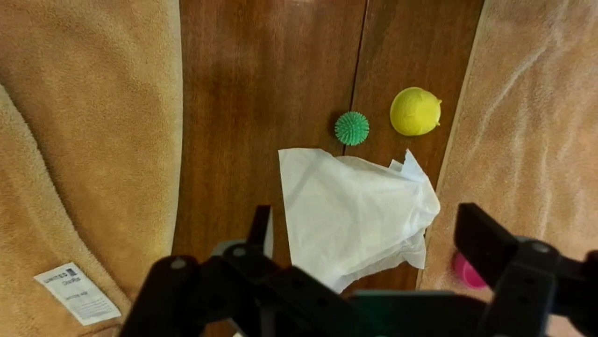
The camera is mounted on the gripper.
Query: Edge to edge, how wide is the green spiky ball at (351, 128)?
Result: 1.6 in
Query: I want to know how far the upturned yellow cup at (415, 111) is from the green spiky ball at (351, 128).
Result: 3.1 in
